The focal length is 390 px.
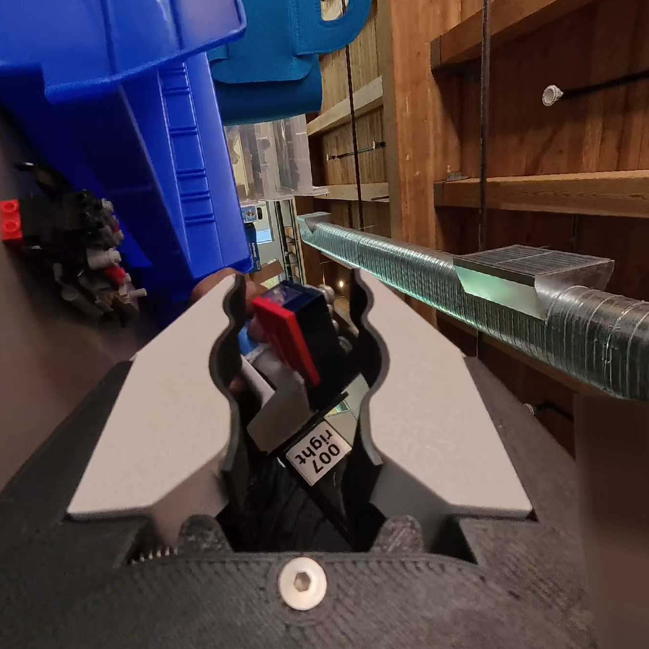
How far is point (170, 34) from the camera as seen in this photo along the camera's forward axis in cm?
14.4

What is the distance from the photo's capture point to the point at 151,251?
10.15 inches

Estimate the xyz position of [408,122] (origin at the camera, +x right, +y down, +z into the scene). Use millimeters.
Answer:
(798, -1963, 3828)

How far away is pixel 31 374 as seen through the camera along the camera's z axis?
137mm

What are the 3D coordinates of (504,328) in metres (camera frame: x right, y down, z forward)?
(1.114, 0.021, 2.523)

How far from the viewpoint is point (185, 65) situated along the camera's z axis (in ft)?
1.242

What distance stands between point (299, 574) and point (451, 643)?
0.063 ft

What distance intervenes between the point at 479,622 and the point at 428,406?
3.9 cm

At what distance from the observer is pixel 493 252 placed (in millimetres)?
2638

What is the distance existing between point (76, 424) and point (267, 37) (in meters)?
0.557

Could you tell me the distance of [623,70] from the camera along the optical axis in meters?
2.446

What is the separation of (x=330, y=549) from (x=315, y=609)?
0.329 metres

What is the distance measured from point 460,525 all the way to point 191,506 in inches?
1.73

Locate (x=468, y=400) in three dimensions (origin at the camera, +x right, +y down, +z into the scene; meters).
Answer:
(0.030, 0.016, 0.085)

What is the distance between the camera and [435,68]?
3.730 meters

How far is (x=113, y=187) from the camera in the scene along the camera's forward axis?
18.9 cm

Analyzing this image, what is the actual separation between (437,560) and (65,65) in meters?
0.190

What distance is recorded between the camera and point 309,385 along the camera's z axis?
146 mm
